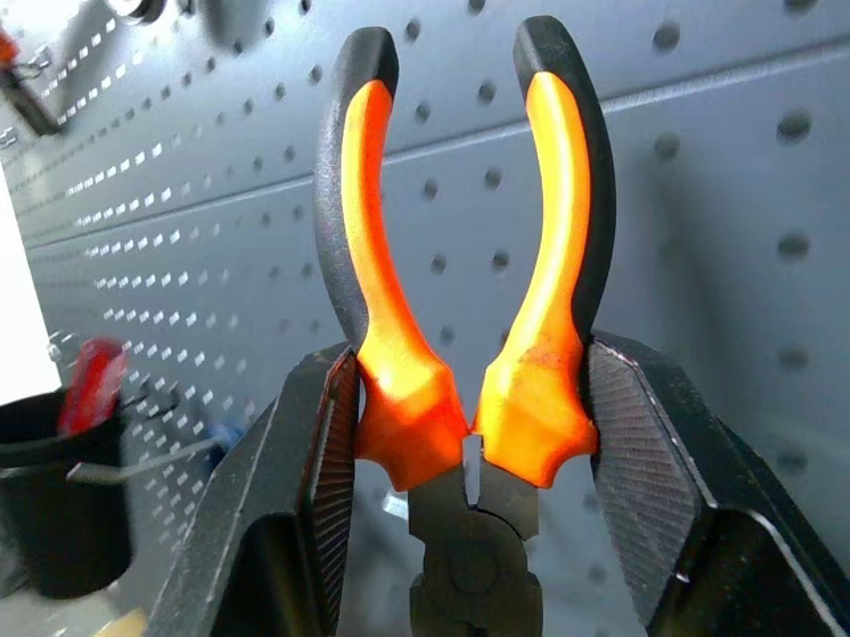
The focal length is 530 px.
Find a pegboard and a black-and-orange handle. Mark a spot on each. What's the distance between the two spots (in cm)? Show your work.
Pegboard: at (164, 212), depth ≈ 31.6 cm
Black-and-orange handle: at (533, 421), depth ≈ 8.0 cm
Gap across the image ≈ 18.8 cm
Depth gap = 31.6 - 8.0 = 23.6 cm
Total distance = √(gap across the image² + depth gap²) = √(18.8² + 23.6²) = 30.2 cm
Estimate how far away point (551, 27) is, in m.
0.097
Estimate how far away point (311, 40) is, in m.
0.199
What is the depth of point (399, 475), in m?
0.085
